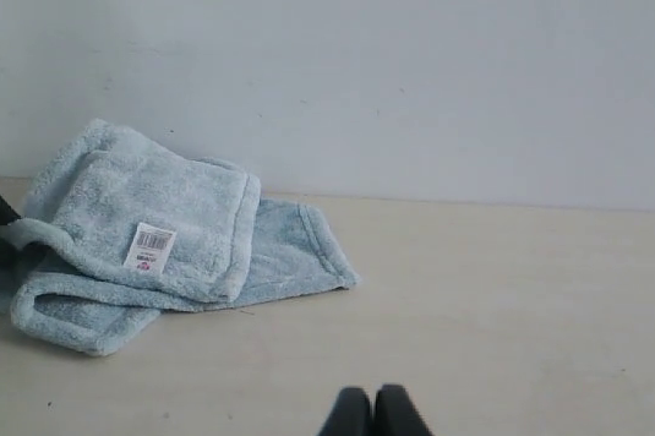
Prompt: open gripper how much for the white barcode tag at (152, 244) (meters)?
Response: 0.03

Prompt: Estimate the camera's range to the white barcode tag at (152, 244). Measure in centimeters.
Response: 48

